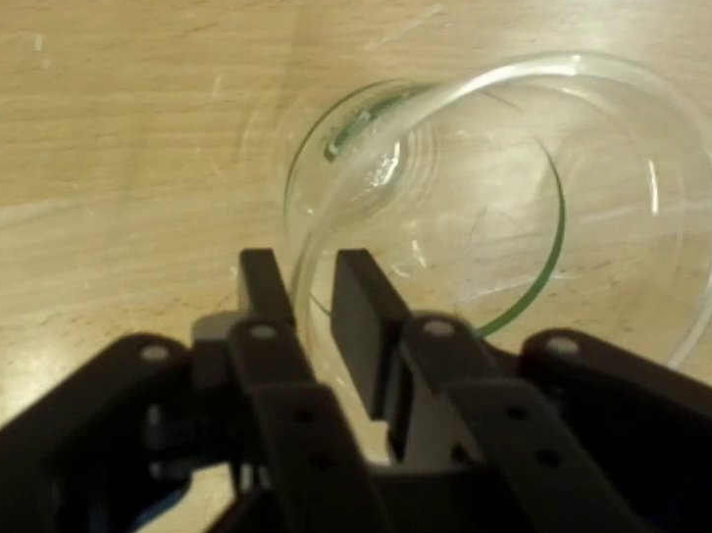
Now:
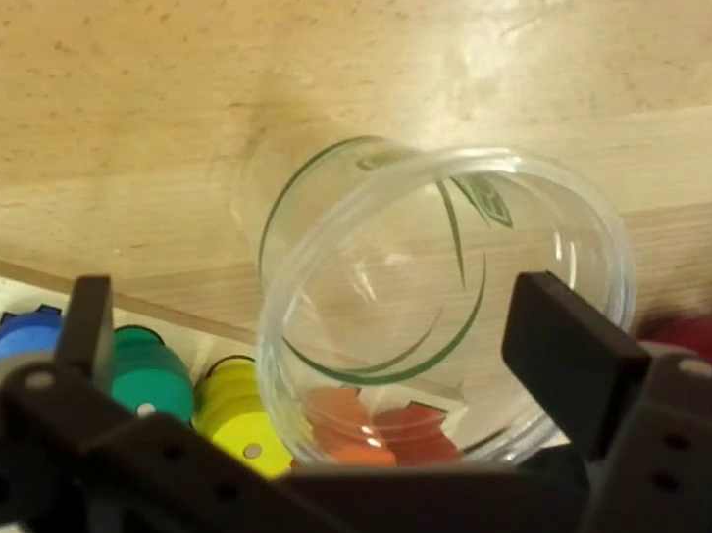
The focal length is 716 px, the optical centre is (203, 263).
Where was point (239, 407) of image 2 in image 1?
out of view
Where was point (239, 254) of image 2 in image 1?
out of view
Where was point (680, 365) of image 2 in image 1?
on the gripper
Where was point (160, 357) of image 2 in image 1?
out of view
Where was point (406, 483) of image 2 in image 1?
on the gripper
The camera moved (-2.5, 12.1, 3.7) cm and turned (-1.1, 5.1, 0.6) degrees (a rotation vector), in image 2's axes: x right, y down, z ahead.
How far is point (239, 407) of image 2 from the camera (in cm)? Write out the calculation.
Same point in image 1: out of view, so can't triangulate
Estimated depth ≈ 26.2 cm
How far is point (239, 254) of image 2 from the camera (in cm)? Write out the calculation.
Same point in image 1: out of view, so can't triangulate
Estimated depth ≈ 27.7 cm
